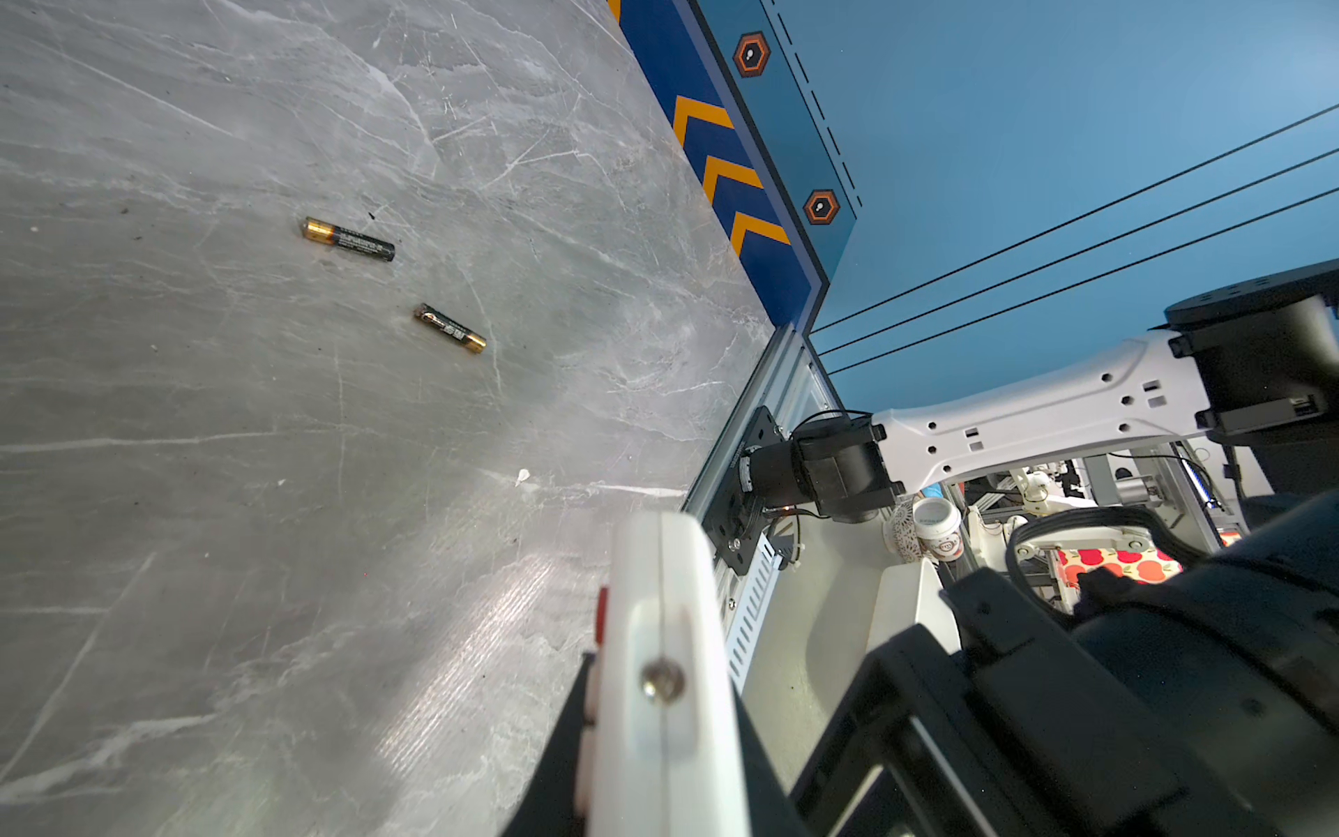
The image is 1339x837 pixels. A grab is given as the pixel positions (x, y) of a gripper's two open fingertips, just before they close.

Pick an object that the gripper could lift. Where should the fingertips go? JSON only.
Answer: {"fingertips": [[441, 352], [457, 313]]}

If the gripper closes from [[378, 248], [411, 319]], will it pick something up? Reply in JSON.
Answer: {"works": false, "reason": "finger_hits_object"}

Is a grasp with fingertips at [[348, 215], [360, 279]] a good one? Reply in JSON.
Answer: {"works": true}

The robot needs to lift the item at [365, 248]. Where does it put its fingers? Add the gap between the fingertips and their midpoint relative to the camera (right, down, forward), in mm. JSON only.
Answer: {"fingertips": [[348, 220], [348, 271]], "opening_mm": 30, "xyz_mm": [-171, -86, 264]}

